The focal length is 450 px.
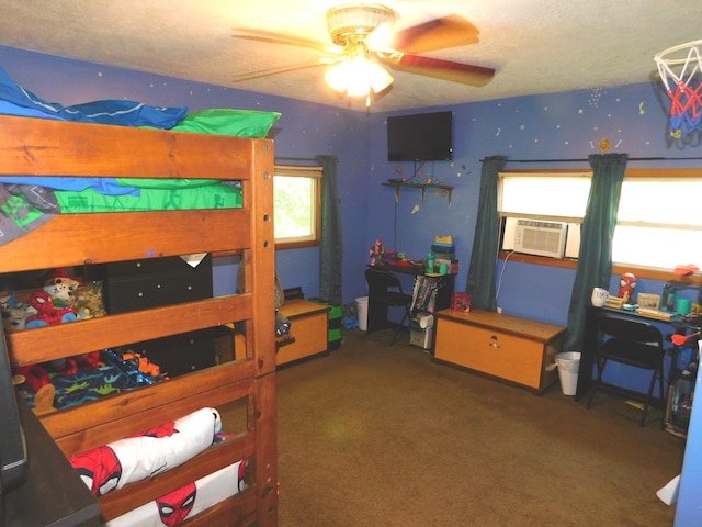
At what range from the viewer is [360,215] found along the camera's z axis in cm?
544

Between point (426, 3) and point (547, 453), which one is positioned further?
point (547, 453)

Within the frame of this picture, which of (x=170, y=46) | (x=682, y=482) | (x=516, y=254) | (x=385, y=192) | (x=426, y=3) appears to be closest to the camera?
(x=682, y=482)

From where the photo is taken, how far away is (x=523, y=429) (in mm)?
3293

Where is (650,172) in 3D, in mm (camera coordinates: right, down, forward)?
(2331, -703, 3508)

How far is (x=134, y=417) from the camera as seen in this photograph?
4.85 ft

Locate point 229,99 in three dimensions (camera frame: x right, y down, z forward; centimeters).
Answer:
(-108, -146, 401)

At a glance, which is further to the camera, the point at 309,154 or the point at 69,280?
the point at 309,154

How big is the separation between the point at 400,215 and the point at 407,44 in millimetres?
3076

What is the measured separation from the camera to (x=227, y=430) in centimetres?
310

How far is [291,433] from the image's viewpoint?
3.14 metres

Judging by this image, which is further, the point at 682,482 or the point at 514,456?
the point at 514,456

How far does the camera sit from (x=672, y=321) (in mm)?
3211

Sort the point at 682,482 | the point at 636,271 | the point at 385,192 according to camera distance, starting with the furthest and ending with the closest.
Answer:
the point at 385,192
the point at 636,271
the point at 682,482

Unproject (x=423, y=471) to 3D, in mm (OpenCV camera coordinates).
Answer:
(450, 1283, 2787)

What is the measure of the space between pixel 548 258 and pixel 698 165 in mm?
1305

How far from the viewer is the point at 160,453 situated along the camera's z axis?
1590 mm

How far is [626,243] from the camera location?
3.76 meters

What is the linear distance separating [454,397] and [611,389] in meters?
1.34

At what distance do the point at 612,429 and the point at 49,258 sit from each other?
3.65 metres

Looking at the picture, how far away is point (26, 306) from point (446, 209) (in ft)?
12.3

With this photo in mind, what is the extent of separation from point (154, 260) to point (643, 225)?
12.5 ft

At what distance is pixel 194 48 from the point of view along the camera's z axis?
282cm
